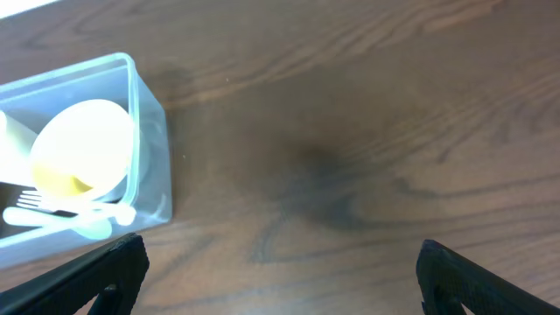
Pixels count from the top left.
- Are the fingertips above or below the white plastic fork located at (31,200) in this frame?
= below
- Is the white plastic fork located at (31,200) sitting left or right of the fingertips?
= left
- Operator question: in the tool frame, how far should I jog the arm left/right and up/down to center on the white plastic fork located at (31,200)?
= left: 31.6 centimeters, down: 13.0 centimeters
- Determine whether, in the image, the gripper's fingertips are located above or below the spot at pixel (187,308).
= above
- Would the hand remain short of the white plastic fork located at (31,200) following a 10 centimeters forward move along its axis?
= yes
